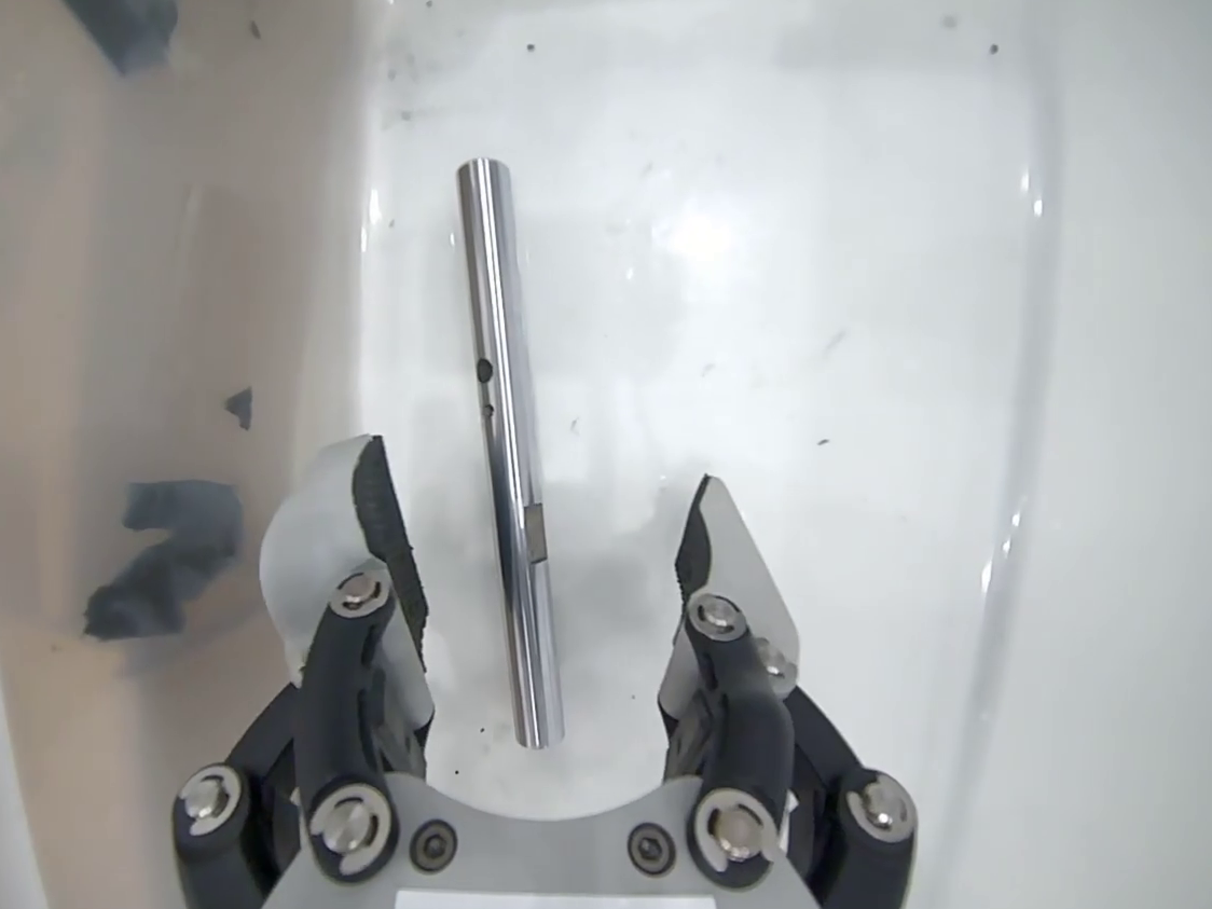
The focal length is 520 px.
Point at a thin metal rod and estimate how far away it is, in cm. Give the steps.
Location: (504, 444)
Edge pixels: (480, 159), (544, 747)
Size in the image = √((544 − 480)² + (747 − 159)²) = 591 px
True size ≈ 16.4 cm
Distance from the camera = focal length × true size ÷ size in the image = 520 × 16.4 ÷ 591 = 14.4 cm
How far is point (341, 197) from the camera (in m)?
0.137
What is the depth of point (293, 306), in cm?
12.5
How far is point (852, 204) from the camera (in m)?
0.121
